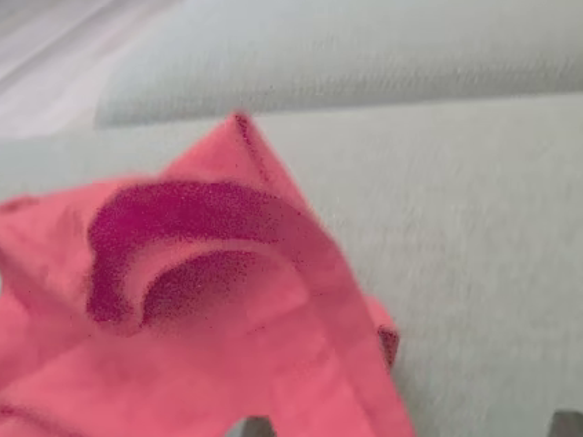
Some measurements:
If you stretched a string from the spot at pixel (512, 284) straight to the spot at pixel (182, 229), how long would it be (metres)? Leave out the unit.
0.138
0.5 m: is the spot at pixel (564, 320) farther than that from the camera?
No.
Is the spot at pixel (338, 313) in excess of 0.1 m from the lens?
Yes.
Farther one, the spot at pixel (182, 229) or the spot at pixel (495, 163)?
spot at pixel (495, 163)
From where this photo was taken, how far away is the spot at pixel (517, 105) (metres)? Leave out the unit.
0.416
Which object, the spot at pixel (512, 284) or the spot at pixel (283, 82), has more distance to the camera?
spot at pixel (283, 82)
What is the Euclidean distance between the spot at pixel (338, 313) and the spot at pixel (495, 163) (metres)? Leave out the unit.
0.197
